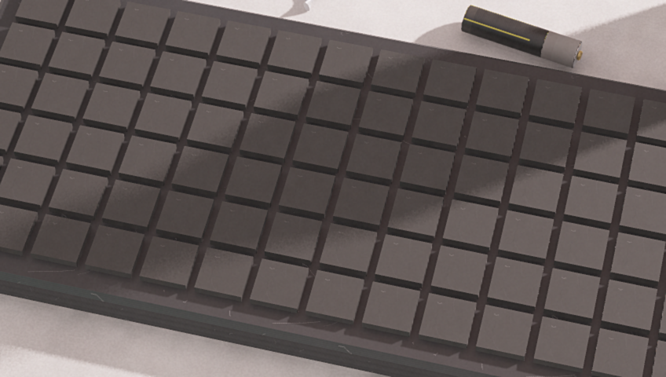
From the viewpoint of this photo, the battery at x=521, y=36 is 27.6 inches away.
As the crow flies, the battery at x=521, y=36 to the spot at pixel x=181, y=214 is 5.7 inches.
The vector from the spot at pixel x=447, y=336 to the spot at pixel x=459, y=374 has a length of 0.5 inches.
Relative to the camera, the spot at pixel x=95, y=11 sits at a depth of 27.6 inches.
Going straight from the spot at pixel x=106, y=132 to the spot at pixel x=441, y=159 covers 4.6 inches.
